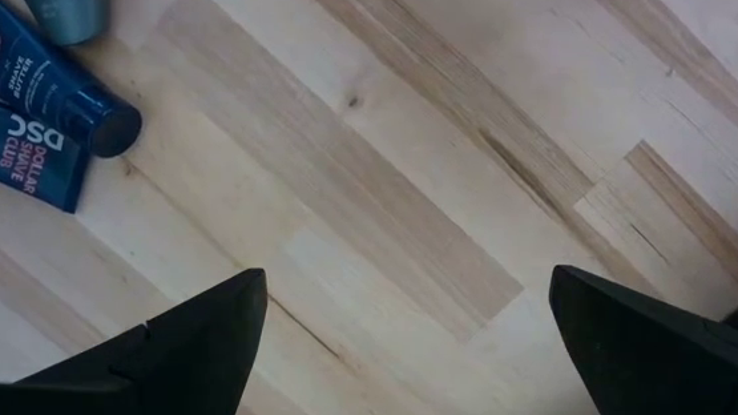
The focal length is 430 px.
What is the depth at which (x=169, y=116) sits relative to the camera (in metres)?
0.214

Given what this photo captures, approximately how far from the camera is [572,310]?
96 millimetres

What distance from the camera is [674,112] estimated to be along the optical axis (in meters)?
0.193

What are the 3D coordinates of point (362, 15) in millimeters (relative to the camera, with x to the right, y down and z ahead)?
(-3, -87, 198)

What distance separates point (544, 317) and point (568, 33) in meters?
0.134

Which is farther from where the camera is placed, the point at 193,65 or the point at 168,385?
the point at 193,65

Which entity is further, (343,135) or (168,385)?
(343,135)

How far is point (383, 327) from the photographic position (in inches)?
8.81

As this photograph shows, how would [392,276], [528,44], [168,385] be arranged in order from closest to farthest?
[168,385]
[528,44]
[392,276]

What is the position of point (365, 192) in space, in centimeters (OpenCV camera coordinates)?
(-0.2, -0.7, 21.2)

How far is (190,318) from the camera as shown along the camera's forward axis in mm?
77

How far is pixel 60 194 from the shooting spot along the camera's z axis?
0.219m

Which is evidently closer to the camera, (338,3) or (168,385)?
(168,385)

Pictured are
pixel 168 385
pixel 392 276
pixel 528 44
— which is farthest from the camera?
pixel 392 276

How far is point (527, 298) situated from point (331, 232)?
0.103 meters

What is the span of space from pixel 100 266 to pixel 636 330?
247 millimetres

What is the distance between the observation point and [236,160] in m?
0.215

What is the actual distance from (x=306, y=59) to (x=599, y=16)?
13.2 cm

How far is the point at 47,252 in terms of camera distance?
0.233 meters

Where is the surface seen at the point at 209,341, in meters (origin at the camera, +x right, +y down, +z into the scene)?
(-0.028, 0.024, 0.076)

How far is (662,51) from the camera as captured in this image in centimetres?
19.0

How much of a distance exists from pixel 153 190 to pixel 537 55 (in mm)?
197

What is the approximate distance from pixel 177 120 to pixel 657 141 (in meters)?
0.227
